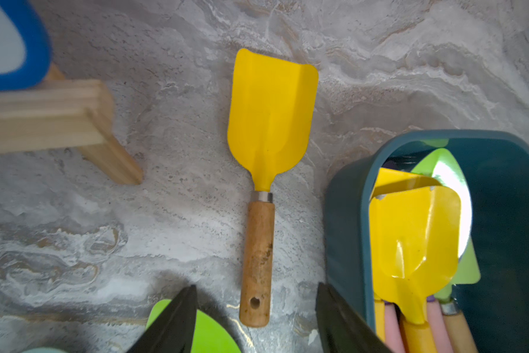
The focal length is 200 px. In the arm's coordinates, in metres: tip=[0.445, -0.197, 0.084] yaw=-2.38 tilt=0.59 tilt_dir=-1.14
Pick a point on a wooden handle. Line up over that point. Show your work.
Wooden handle: at (258, 251)
Going straight down, the gripper lands at: (243, 262)
Gap right in the picture: about 0.010 m
Gap up in the picture: about 0.007 m
Picture right, in the arm's axes = (cos(yaw), sin(yaw)) = (cos(-2.38), sin(-2.38)) = (-0.724, -0.690)
Picture up, in the arm's axes = (-sin(yaw), cos(yaw)) = (0.690, -0.724)
Move = gap right * picture right + gap up * picture up = 0.010 * (-0.724, -0.690) + 0.007 * (0.690, -0.724) = (-0.002, -0.012) m
Goal = tip + move = (0.445, -0.197) + (-0.002, -0.012) = (0.443, -0.209) m
Distance to move = sqrt((-0.002)^2 + (-0.012)^2) = 0.012 m
Lined up to begin with (within 0.02 m)? 0.012 < 0.02, so yes
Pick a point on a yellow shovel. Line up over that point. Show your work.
Yellow shovel: at (274, 85)
Going straight down, the gripper lands at: (243, 262)
Gap right in the picture: about 0.025 m
Gap up in the picture: about 0.128 m
Picture right, in the arm's axes = (cos(yaw), sin(yaw)) = (cos(-2.38), sin(-2.38)) = (-0.724, -0.690)
Picture up, in the arm's axes = (-sin(yaw), cos(yaw)) = (0.690, -0.724)
Move = gap right * picture right + gap up * picture up = 0.025 * (-0.724, -0.690) + 0.128 * (0.690, -0.724) = (0.070, -0.110) m
Goal = tip + move = (0.445, -0.197) + (0.070, -0.110) = (0.515, -0.307) m
Distance to move = sqrt(0.070^2 + (-0.110)^2) = 0.130 m
Lined up to begin with (within 0.02 m)? 0.130 >= 0.02, so no
